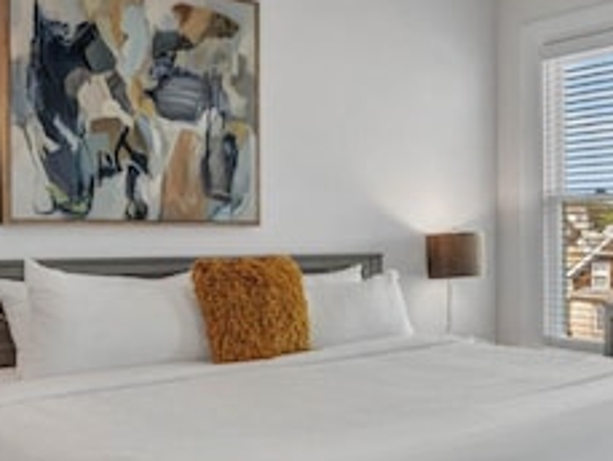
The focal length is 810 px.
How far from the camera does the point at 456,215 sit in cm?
458

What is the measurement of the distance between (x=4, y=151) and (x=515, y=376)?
2056 millimetres

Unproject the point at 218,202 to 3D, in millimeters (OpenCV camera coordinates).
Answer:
(-363, -121, 3718)

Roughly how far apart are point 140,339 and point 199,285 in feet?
0.99

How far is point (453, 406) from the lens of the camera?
2094 mm

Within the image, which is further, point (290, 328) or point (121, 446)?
point (290, 328)

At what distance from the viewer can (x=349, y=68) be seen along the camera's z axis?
13.7ft

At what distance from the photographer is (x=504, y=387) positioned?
7.61 feet

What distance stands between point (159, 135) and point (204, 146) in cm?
21

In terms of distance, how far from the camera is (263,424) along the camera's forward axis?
6.57 ft

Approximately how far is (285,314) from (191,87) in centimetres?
112

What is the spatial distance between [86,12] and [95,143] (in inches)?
20.0

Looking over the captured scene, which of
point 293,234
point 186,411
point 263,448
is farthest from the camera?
point 293,234

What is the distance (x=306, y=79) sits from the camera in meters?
4.02

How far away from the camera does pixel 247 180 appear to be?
3.80 m

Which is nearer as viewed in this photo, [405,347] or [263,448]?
[263,448]

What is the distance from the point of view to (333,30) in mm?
4127

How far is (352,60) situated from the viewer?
4186 millimetres

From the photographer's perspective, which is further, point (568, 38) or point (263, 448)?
point (568, 38)

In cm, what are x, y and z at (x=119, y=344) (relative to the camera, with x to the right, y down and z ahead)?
(-62, 40, 297)

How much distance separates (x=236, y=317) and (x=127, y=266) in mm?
604

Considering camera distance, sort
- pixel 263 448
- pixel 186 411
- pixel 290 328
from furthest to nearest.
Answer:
1. pixel 290 328
2. pixel 186 411
3. pixel 263 448

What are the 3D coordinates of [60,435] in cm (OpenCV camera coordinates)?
(-57, 49, 206)
